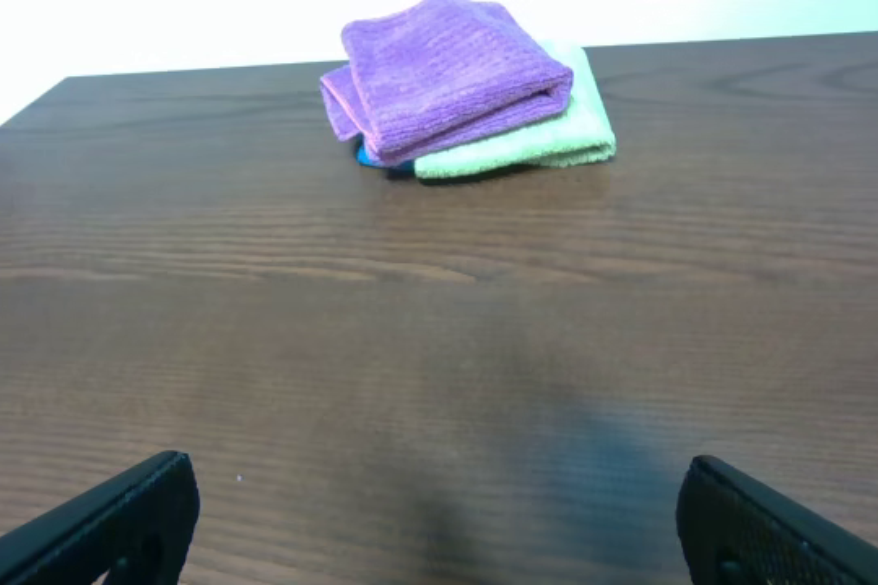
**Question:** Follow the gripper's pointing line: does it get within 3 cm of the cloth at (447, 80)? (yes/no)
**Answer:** No.

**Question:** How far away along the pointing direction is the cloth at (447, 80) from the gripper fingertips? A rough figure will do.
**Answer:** Around 13 in.

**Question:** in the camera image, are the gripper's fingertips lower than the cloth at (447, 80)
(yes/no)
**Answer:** Yes.

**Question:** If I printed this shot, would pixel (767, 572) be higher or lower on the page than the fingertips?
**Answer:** Lower.

